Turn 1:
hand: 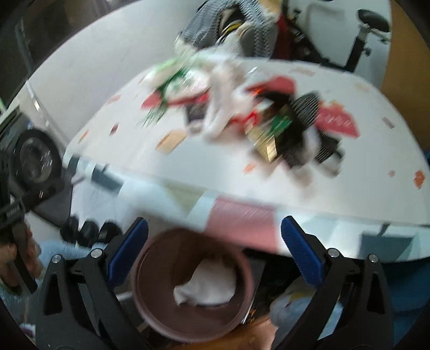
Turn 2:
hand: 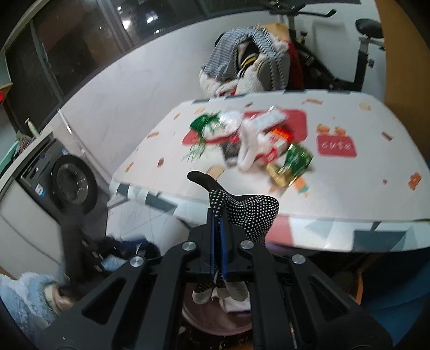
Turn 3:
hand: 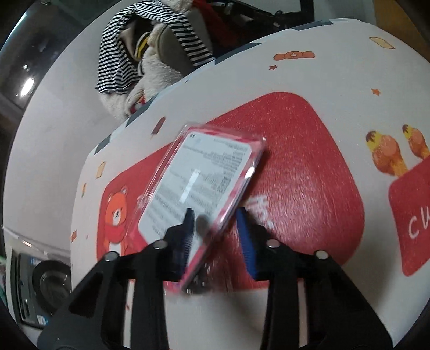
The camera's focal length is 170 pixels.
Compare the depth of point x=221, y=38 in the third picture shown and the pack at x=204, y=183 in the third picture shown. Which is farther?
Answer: Point x=221, y=38 in the third picture shown
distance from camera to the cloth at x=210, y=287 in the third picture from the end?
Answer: 40.3 cm
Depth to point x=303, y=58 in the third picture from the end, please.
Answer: 80.1 cm
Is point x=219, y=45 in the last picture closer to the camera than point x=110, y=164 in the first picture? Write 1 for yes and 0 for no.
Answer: 0
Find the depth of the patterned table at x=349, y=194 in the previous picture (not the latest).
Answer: 21.1 cm
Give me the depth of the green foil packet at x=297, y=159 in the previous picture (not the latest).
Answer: 26.9 cm
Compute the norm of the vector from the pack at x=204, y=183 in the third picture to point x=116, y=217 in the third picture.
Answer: 18.2 cm
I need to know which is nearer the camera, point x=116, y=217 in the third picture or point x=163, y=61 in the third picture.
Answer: Point x=116, y=217 in the third picture
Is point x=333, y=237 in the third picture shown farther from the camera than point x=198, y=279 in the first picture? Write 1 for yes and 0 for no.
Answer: 0
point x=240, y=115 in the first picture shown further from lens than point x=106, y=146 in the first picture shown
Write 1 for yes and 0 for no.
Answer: 0
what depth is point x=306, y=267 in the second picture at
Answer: 5.6 cm
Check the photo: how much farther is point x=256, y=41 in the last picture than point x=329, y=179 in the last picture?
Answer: 14.1 cm
